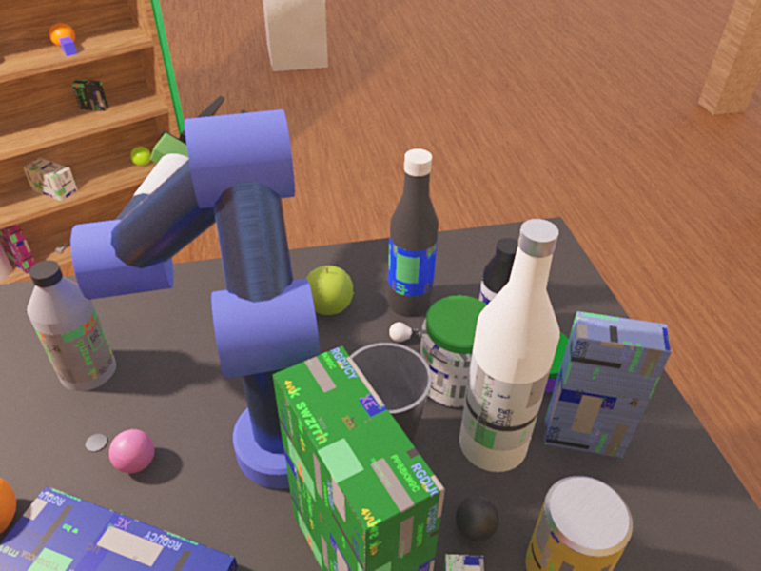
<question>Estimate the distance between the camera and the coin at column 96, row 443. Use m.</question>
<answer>0.738 m</answer>
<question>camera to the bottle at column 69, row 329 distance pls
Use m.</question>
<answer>0.729 m</answer>
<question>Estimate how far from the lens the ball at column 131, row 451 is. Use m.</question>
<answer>0.687 m</answer>
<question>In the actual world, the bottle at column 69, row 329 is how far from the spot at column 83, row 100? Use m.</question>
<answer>1.424 m</answer>
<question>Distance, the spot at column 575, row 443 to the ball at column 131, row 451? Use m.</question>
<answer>0.475 m</answer>
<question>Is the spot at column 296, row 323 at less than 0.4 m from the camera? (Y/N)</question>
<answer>N</answer>
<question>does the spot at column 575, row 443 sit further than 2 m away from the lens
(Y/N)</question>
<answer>N</answer>
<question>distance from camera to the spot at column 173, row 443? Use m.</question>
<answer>0.742 m</answer>
